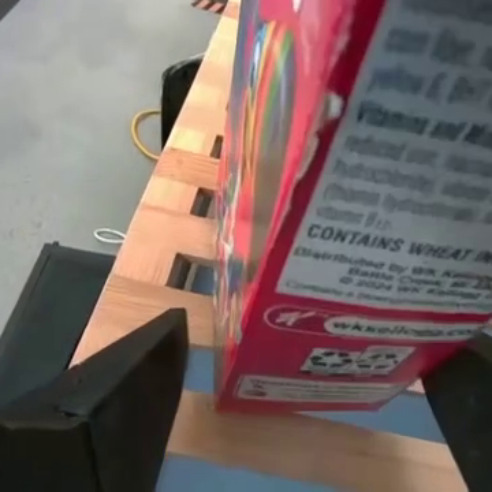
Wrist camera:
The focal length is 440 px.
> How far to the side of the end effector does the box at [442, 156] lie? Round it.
1 centimeter to the right to line up with the box.
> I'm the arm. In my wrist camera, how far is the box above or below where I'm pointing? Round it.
Jog 5 centimeters up.
